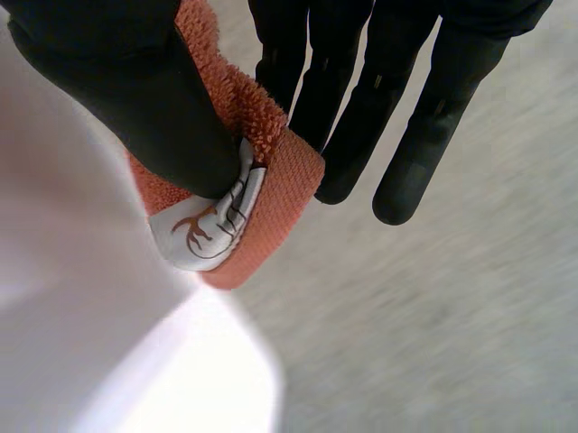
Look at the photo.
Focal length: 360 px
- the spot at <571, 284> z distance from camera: 0.534 m
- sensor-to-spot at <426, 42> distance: 0.506 m
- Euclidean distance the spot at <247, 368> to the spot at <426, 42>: 0.524 m
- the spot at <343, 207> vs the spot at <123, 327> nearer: the spot at <123, 327>
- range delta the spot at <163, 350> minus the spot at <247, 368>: -0.130 m
